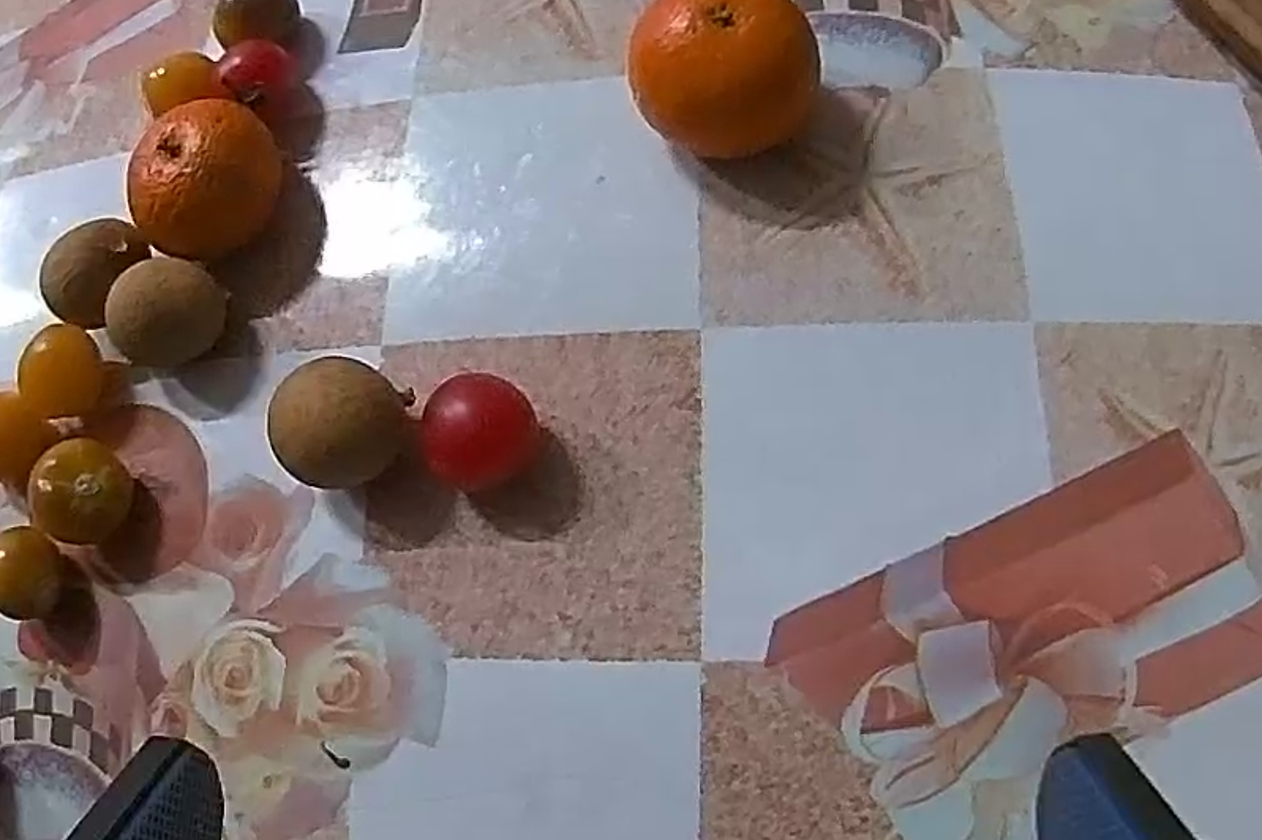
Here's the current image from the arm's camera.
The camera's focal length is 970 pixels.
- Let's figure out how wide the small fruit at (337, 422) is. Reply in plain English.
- The estimated width of the small fruit at (337, 422) is 2.6 cm.
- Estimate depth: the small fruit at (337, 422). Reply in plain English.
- The small fruit at (337, 422) sits 17.0 cm from the camera.
